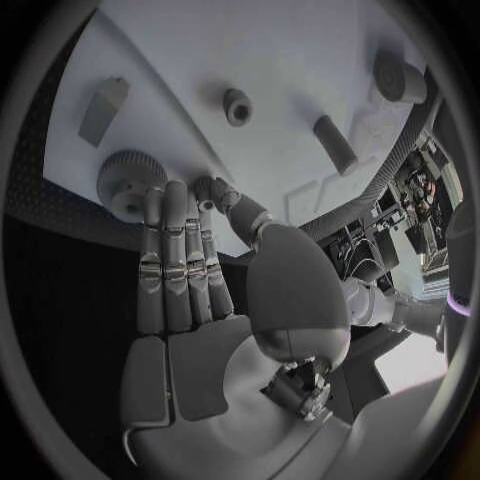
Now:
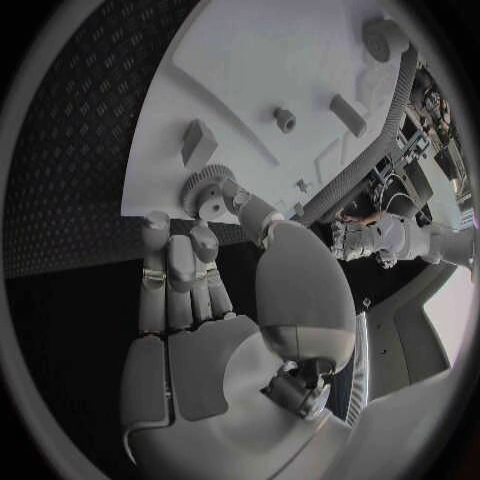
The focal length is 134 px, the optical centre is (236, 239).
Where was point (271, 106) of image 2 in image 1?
[221, 82]
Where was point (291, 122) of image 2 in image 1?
[244, 109]
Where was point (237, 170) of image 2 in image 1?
[174, 170]
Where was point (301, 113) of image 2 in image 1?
[269, 119]
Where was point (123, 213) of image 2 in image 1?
[43, 177]
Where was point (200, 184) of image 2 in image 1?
[114, 171]
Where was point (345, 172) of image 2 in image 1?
[316, 222]
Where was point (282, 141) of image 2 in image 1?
[237, 148]
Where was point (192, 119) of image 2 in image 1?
[113, 79]
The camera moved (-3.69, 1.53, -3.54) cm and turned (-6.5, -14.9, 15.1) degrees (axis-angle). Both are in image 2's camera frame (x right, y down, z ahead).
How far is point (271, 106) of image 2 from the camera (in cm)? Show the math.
Match in image 1: (221, 82)
Lens distortion: too large to triangulate
Depth by eye ≈ 7.7 cm
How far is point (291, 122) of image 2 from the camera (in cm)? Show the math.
Match in image 1: (244, 109)
Lens distortion: too large to triangulate
Depth by eye ≈ 7.9 cm
